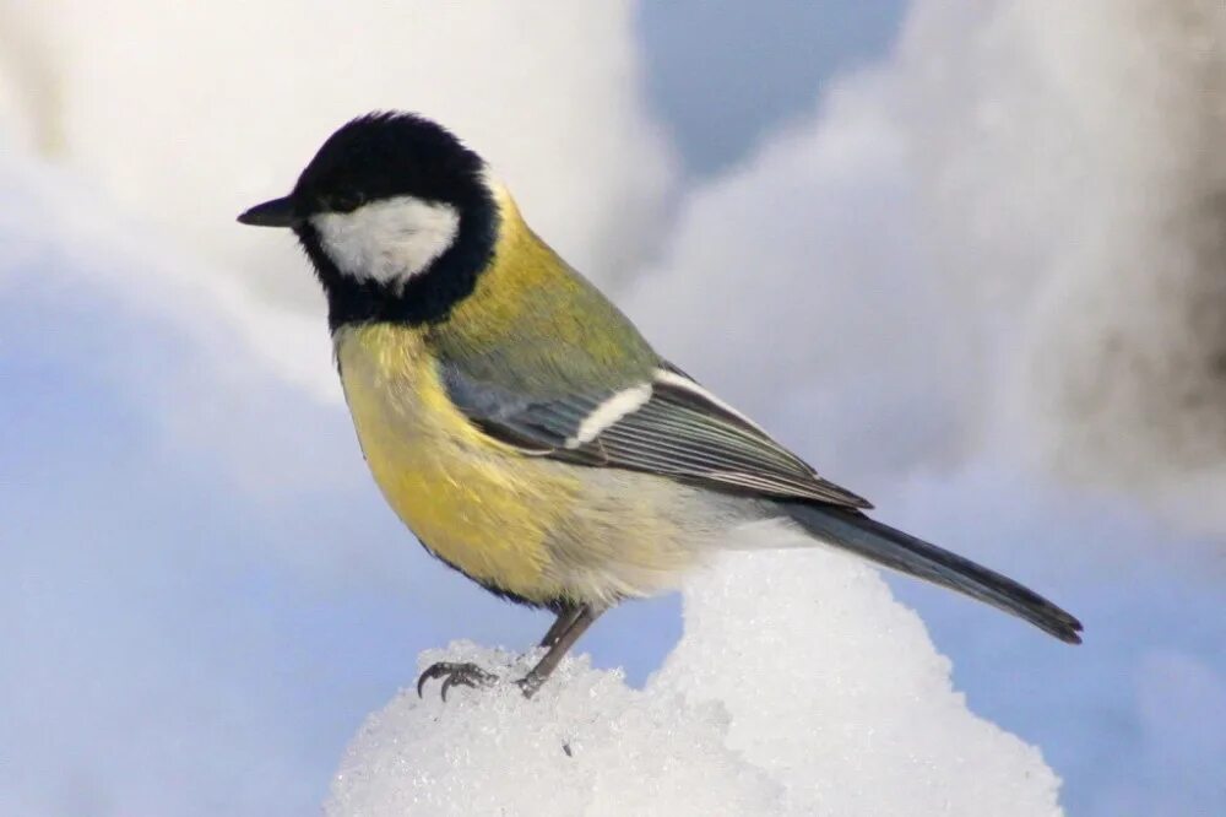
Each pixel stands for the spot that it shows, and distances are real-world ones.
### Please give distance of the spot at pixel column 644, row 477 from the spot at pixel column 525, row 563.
2.2 cm

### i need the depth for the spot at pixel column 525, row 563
31.6 cm

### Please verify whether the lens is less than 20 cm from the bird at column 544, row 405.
Nope

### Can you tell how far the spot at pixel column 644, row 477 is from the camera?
32.3 cm

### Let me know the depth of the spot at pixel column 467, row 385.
31.8 cm

